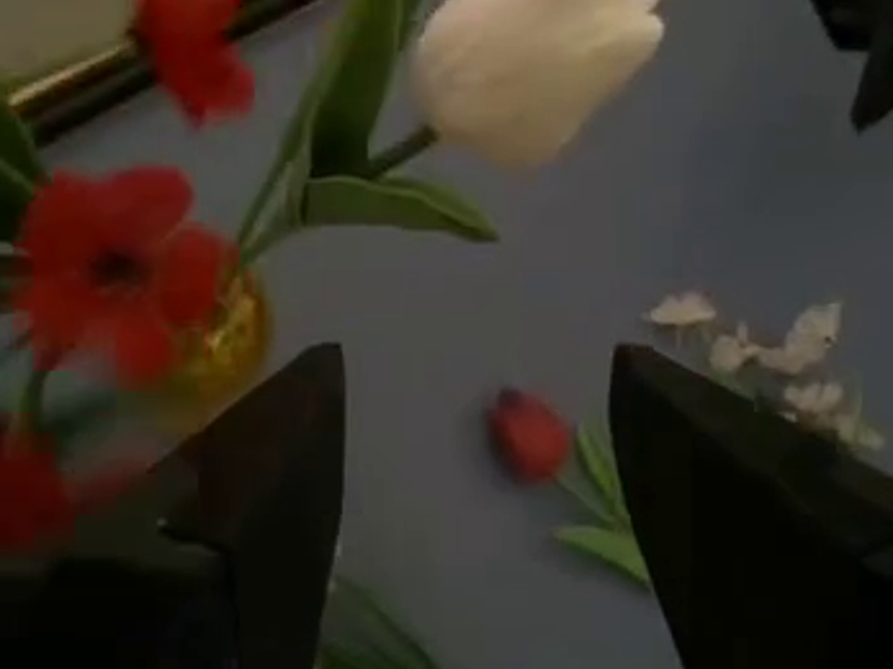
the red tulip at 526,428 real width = 4.5 cm
